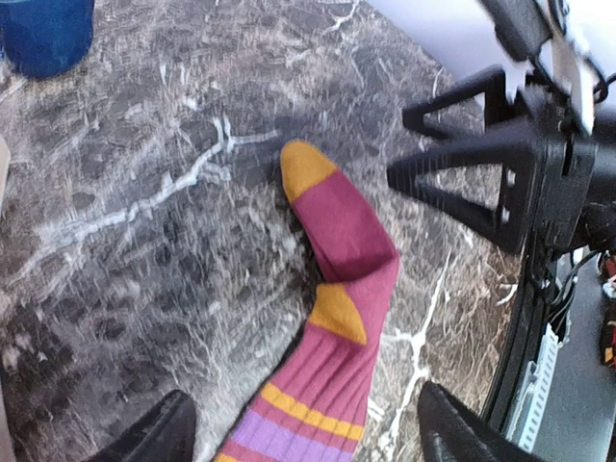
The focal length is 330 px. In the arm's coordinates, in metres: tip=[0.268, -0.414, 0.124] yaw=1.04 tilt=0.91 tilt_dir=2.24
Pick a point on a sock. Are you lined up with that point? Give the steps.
Sock: pixel (306, 414)
Where the gripper would land if lowered vertically: (229, 385)
Gap right in the image ≈ 0.049 m
Gap up in the image ≈ -0.020 m
Image right, in the arm's axes = (cos(yaw), sin(yaw)) = (cos(1.04), sin(1.04)) = (0.506, 0.862)
Image up, in the arm's axes = (-sin(yaw), cos(yaw)) = (-0.862, 0.506)
Move = gap right × image right + gap up × image up = 0.049 × (0.506, 0.862) + (-0.020) × (-0.862, 0.506) = (0.042, 0.032) m
Target = tip + move = (0.268, -0.414) + (0.042, 0.032) = (0.310, -0.382) m
Distance to move = √(0.042² + 0.032²) = 0.053 m
Lined up (within 0.02 m)? 0.053 ≥ 0.02, so no
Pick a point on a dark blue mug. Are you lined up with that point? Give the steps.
Dark blue mug: pixel (48, 34)
Where the gripper would land if lowered vertically: (229, 385)
Gap right in the image ≈ -0.167 m
Gap up in the image ≈ 0.204 m
Image right, in the arm's axes = (cos(yaw), sin(yaw)) = (cos(1.04), sin(1.04)) = (0.506, 0.862)
Image up, in the arm's axes = (-sin(yaw), cos(yaw)) = (-0.862, 0.506)
Move = gap right × image right + gap up × image up = -0.167 × (0.506, 0.862) + 0.204 × (-0.862, 0.506) = (-0.260, -0.041) m
Target = tip + move = (0.268, -0.414) + (-0.260, -0.041) = (0.008, -0.455) m
Distance to move = √((-0.260)² + (-0.041)²) = 0.263 m
Lined up (within 0.02 m)? 0.263 ≥ 0.02, so no
